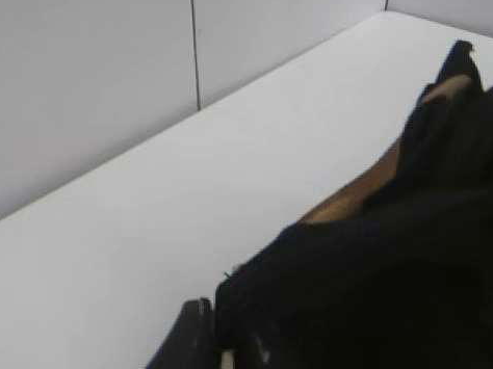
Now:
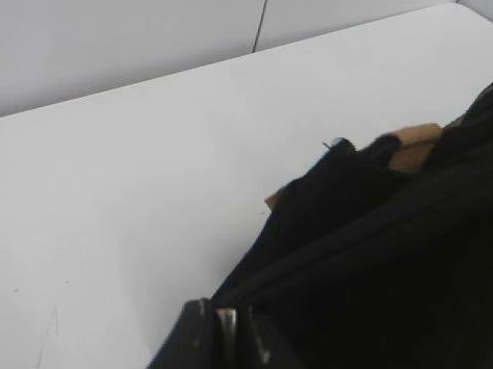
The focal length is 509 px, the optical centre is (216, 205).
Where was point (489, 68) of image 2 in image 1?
[434, 63]
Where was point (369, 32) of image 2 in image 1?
[307, 62]
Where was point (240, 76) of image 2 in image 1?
[188, 139]
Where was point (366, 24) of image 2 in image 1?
[302, 55]
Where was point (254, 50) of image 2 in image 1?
[198, 107]
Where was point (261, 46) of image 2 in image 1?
[203, 104]
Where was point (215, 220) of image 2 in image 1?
hidden
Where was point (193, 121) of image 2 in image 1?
[149, 198]
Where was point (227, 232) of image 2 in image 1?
hidden
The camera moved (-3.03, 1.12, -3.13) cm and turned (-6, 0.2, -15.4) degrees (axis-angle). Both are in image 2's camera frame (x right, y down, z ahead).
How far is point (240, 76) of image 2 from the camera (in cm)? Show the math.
Match in image 1: (188, 139)
Lens distortion: small
Corrected for the turn = (188, 139) rotated by (6, -0.2, 15.4) degrees = (212, 79)
Disparity in x = 212 - 240 = -28 px
Pixels from centre = 212 - 216 = -4 px
Depth = (focal length × move right - pixels from centre × move ahead) / disparity = (509 × (-3.03) - (-4) × (-3.13)) / (-28) = (-1542.27 - 12.52) / (-28) = -1554.79 / (-28) = 55.5 cm
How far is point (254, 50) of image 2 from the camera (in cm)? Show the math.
Match in image 1: (198, 107)
Lens distortion: small
Corrected for the turn = (198, 107) rotated by (6, -0.2, 15.4) degrees = (230, 49)
Disparity in x = 230 - 254 = -24 px
Pixels from centre = 230 - 216 = 14 px
Depth = (focal length × move right - pixels from centre × move ahead) / disparity = (509 × (-3.03) - 14 × (-3.13)) / (-24) = (-1542.27 - (-43.82)) / (-24) = -1498.45 / (-24) = 62.4 cm
